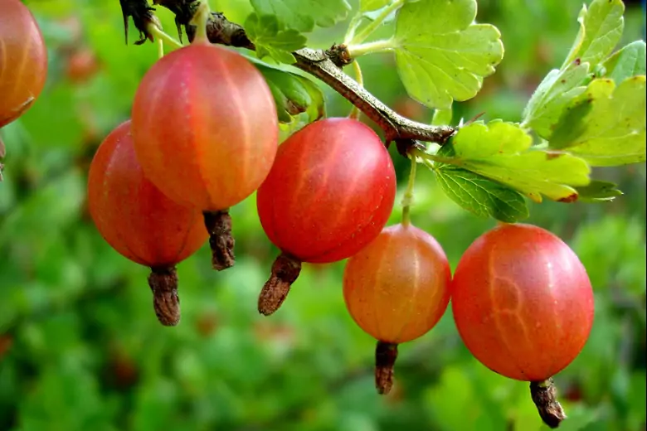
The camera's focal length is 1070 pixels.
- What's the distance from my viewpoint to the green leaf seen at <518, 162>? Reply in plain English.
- Somewhere near 13.4 centimeters.
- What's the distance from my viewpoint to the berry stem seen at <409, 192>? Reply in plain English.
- Somewhere near 15.6 centimeters.
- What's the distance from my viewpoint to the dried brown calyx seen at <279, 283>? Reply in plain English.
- Somewhere near 13.4 centimeters.
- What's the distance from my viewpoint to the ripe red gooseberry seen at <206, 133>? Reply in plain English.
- Somewhere near 11.8 centimeters.
